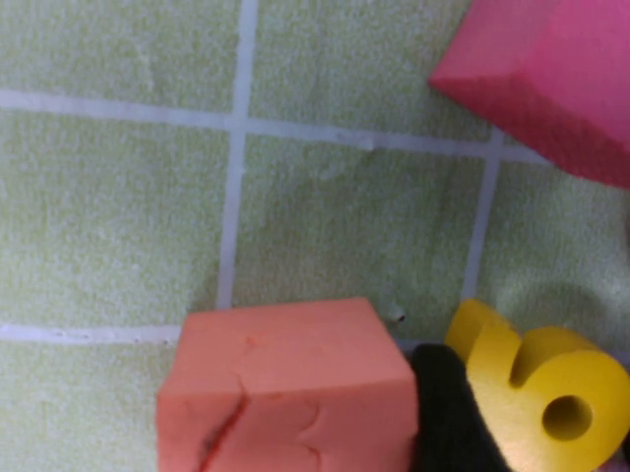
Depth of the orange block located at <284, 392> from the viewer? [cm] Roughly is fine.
The orange block located at <284, 392> sits about 9 centimeters away.
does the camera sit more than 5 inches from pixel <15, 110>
no
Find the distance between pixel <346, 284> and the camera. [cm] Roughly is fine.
12 centimeters from the camera.
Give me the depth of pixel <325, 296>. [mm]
Around 122 millimeters.
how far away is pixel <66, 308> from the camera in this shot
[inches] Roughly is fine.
The camera is 5 inches from pixel <66, 308>.
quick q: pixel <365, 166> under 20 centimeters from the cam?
yes
